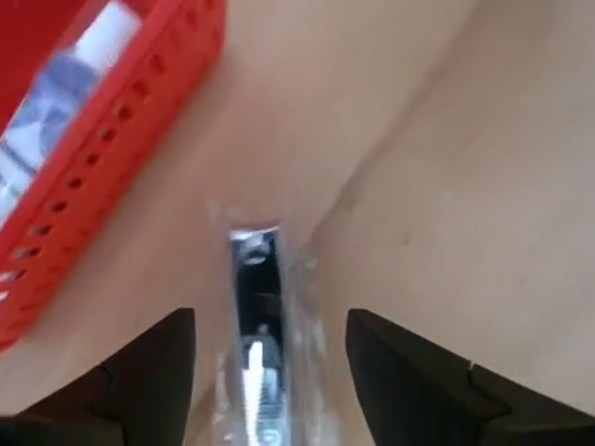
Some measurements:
The distance from the fingertips to the white tube at pixel <15, 175> is 9.5 cm.
